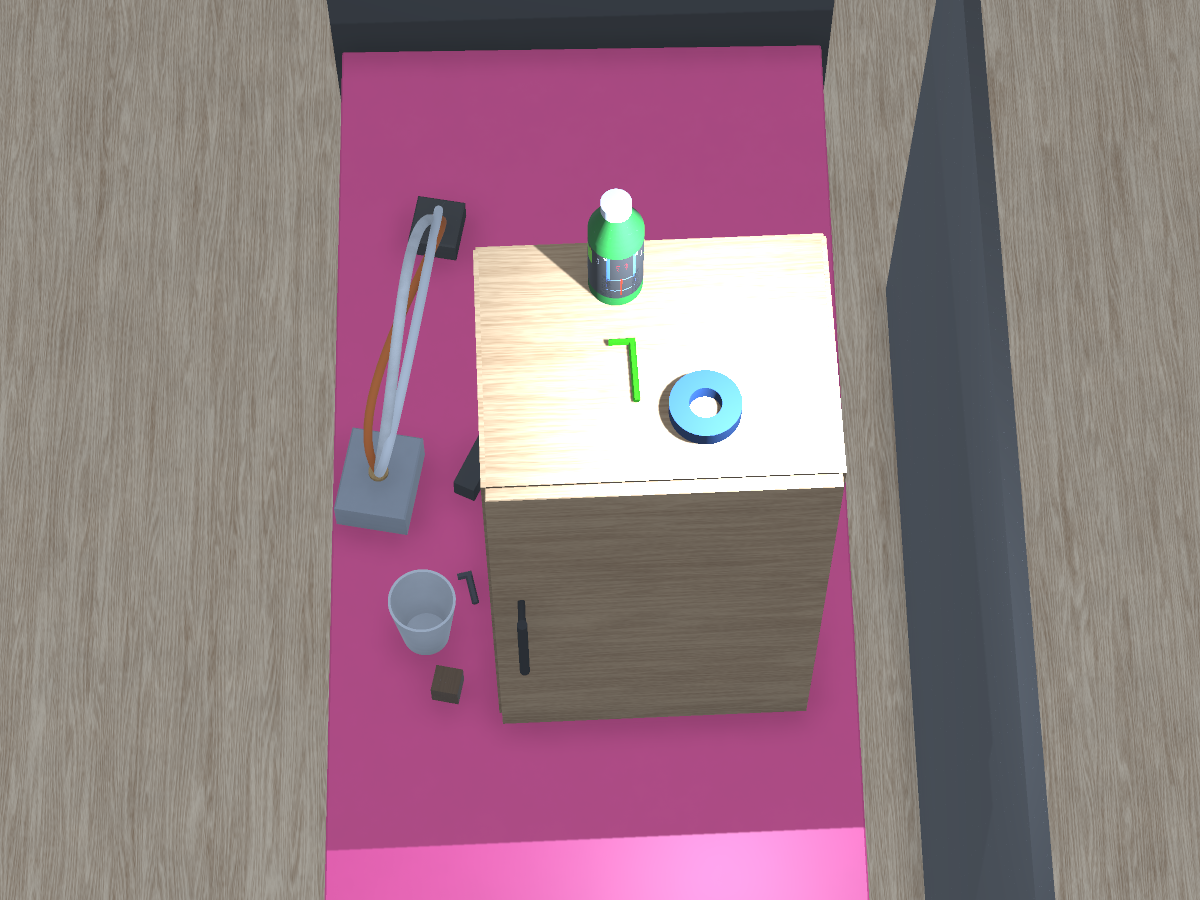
camera range to the surface at column 800, row 546 (feet) ... 10
camera range to the hex key located at column 470, row 585 (feet) ... 12
camera range to the cube located at column 447, row 684 (feet) ... 11
camera range to the cup located at column 423, row 610 (feet) ... 12
camera range to the surface at column 853, row 518 (feet) ... 14
camera range to the surface at column 215, row 281 (feet) ... 15
the surface at column 489, row 607 distance from lens (feet) ... 12
